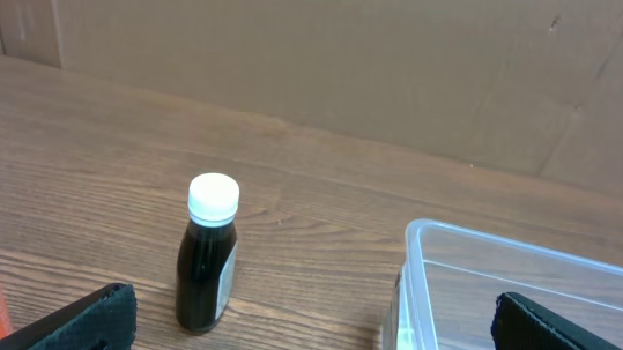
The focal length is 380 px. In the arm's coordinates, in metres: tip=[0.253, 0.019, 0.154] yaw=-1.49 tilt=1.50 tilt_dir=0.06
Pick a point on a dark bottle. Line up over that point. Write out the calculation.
Dark bottle: at (205, 268)
Spot straight below the gripper: below the image
Offset right in the image ≈ -0.045 m
Offset up in the image ≈ 0.105 m
Image right, in the arm's axes = (cos(yaw), sin(yaw)) = (cos(-1.49), sin(-1.49)) = (0.081, -0.997)
Image up, in the arm's axes = (-sin(yaw), cos(yaw)) = (0.997, 0.081)
Move = offset right · image right + offset up · image up = -0.045 · (0.081, -0.997) + 0.105 · (0.997, 0.081) = (0.101, 0.053) m
Target = tip + move = (0.253, 0.019) + (0.101, 0.053) = (0.354, 0.072) m
Distance to move = √(0.101² + 0.053²) = 0.114 m
Lined up to begin with (within 0.02 m)? 0.114 ≥ 0.02, so no
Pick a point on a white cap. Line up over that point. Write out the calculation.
White cap: at (213, 188)
Spot straight below the gripper: below the image
Offset right in the image ≈ -0.048 m
Offset up in the image ≈ 0.122 m
Image right, in the arm's axes = (cos(yaw), sin(yaw)) = (cos(-1.49), sin(-1.49)) = (0.081, -0.997)
Image up, in the arm's axes = (-sin(yaw), cos(yaw)) = (0.997, 0.081)
Move = offset right · image right + offset up · image up = -0.048 · (0.081, -0.997) + 0.122 · (0.997, 0.081) = (0.118, 0.058) m
Target = tip + move = (0.253, 0.019) + (0.118, 0.058) = (0.371, 0.077) m
Distance to move = √(0.118² + 0.058²) = 0.131 m
Lined up to begin with (within 0.02 m)? 0.131 ≥ 0.02, so no
